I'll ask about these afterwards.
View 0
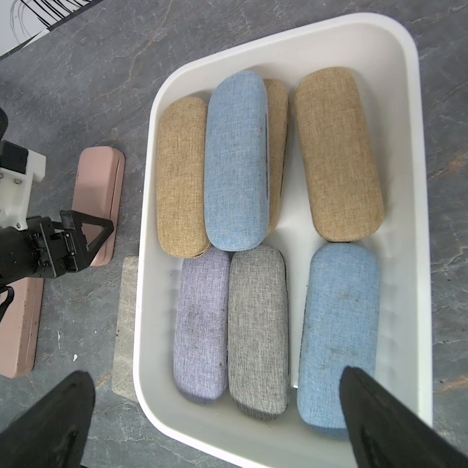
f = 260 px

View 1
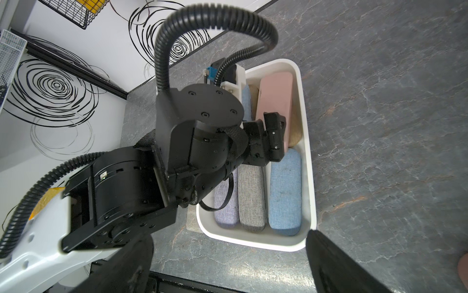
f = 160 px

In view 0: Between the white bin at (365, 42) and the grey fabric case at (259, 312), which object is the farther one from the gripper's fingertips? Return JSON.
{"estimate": "white bin"}

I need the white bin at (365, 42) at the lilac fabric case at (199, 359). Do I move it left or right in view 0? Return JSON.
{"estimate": "left"}

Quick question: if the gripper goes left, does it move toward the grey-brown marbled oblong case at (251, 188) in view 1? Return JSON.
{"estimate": false}

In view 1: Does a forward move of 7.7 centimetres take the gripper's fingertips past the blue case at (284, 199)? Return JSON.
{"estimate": false}

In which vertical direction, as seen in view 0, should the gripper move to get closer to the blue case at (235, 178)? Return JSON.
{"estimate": "up"}

